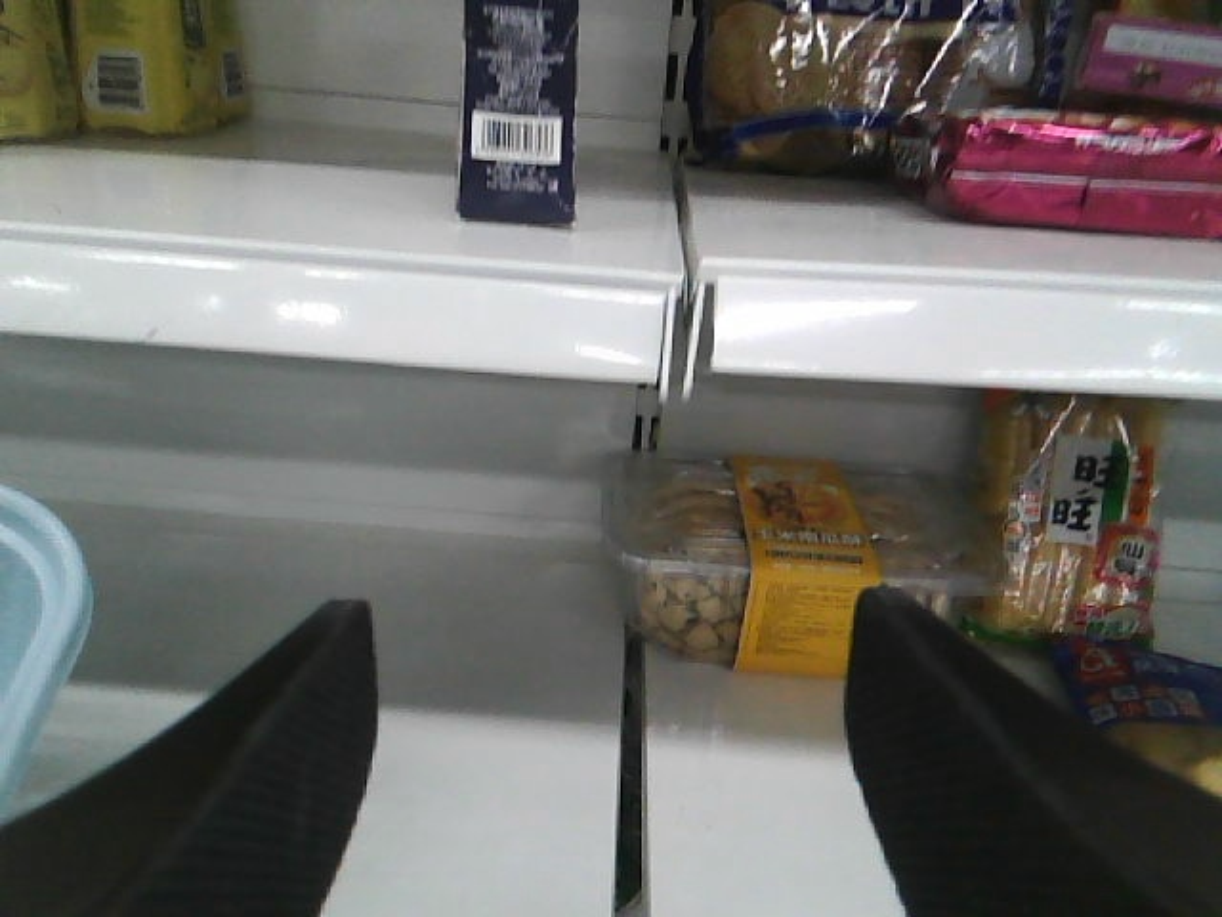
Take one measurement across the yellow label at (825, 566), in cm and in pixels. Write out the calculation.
Actual size ≈ 7.5 cm
Edge pixels: (751, 568), (881, 565)
Size in pixels = √((881 − 751)² + (568 − 565)²) = 130 px
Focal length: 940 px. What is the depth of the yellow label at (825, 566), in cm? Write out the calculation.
Depth = focal length × actual size ÷ size in pixels = 940 × 7.5 ÷ 130 = 54.2 cm
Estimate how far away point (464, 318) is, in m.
0.287
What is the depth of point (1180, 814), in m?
0.071
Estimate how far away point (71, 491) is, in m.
0.718
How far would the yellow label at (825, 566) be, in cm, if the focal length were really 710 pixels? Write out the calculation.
Depth = focal length × actual size ÷ size in pixels = 710 × 7.5 ÷ 130 = 41.0 cm
